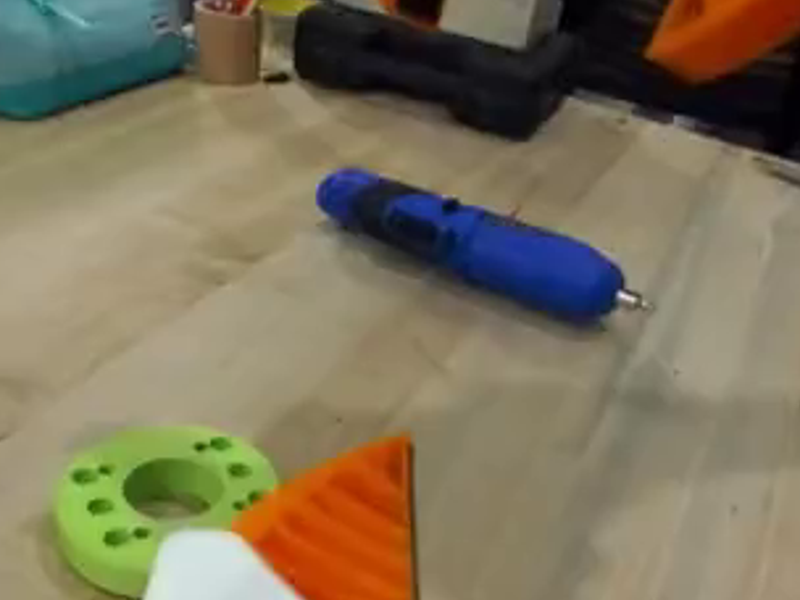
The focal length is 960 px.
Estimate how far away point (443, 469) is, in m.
0.453
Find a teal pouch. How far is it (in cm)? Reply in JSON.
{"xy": [56, 25], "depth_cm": 70.7}
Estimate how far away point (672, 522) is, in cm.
44.9
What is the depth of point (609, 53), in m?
1.802
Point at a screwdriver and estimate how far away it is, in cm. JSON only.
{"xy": [522, 261], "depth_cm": 57.7}
